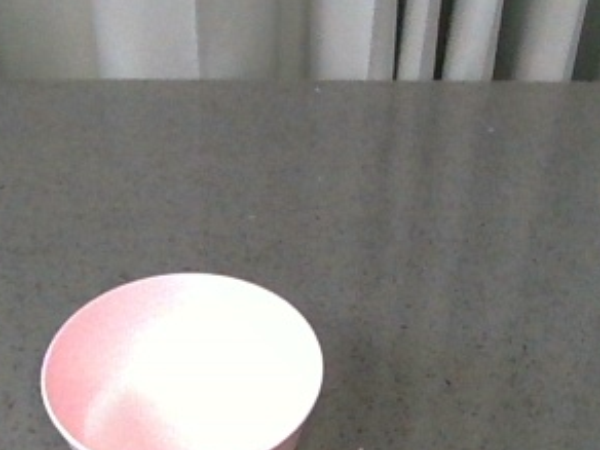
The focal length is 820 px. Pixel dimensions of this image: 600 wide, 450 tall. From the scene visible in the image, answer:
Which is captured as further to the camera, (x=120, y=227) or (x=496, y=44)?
(x=496, y=44)

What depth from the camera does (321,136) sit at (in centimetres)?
61.6

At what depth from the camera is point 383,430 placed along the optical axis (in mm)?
380

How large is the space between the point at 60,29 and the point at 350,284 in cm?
37.5

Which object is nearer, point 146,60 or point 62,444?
point 62,444

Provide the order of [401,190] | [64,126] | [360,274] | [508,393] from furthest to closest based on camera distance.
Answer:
[64,126] > [401,190] > [360,274] > [508,393]

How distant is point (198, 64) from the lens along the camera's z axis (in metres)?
0.684

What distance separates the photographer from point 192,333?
40.5 cm

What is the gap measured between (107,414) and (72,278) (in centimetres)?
11.3

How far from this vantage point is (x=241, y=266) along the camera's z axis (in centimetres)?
47.9

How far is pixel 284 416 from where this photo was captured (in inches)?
14.53

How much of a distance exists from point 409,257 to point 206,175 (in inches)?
6.15

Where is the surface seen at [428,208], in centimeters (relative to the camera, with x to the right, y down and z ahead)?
(8.2, -1.1, 54.0)

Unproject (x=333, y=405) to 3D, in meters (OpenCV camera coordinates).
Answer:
(0.015, 0.086, 0.392)

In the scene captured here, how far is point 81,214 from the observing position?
1.694 ft

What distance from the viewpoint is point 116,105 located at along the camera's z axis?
0.646 m

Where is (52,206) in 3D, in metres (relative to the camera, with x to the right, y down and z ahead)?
(-0.161, -0.012, 0.521)

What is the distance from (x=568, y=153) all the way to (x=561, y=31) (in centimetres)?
12.3

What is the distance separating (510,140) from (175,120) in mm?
253

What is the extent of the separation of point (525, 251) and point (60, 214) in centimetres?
28.9

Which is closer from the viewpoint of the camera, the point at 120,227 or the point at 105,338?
the point at 105,338

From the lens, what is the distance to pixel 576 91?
2.307 feet

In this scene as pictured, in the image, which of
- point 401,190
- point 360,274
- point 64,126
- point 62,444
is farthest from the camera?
point 64,126
